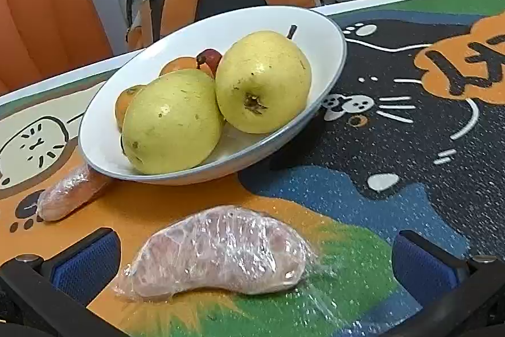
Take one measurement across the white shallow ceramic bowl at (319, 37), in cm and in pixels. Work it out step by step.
Real span ≈ 19.6 cm
Opposite edges: (84, 157), (344, 37)
Span in pixels = √((344 − 84)² + (157 − 37)²) = 286 px
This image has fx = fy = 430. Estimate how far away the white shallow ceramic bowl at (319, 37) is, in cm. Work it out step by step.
Depth = focal length × real span / span in pixels = 430 × 19.6 / 286 = 29.5 cm
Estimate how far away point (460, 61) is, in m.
0.290
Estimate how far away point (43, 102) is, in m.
0.478
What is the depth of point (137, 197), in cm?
28.6
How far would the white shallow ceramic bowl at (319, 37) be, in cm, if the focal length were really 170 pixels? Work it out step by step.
Depth = focal length × real span / span in pixels = 170 × 19.6 / 286 = 11.7 cm
